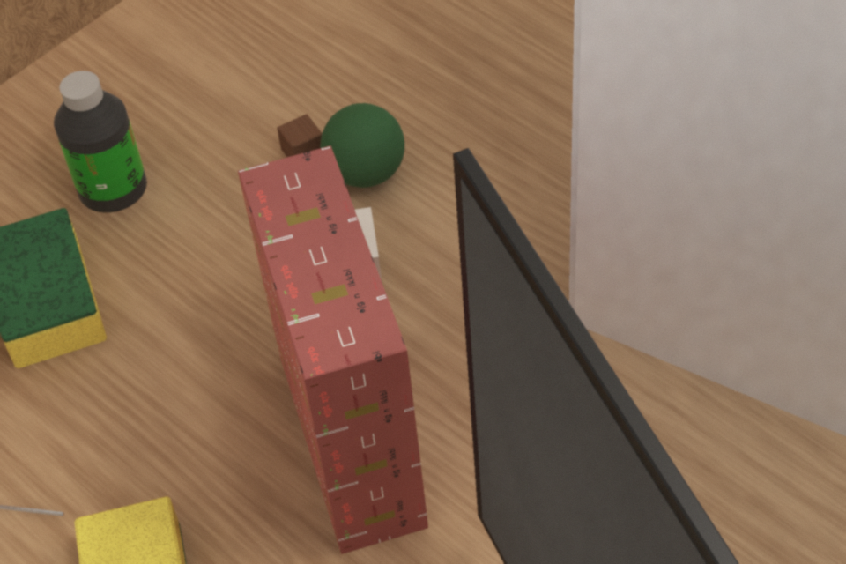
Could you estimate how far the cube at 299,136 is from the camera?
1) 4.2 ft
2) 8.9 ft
1
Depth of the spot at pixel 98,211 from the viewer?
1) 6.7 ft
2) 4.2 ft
2
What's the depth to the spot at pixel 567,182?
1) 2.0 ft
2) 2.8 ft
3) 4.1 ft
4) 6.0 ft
3
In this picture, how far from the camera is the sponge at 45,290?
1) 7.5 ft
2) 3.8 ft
2
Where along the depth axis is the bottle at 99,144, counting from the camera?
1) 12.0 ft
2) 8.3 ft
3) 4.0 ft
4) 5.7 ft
3
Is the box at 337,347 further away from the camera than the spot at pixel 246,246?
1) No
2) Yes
1
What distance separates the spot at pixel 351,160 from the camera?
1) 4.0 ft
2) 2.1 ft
1
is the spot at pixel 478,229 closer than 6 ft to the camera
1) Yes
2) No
1
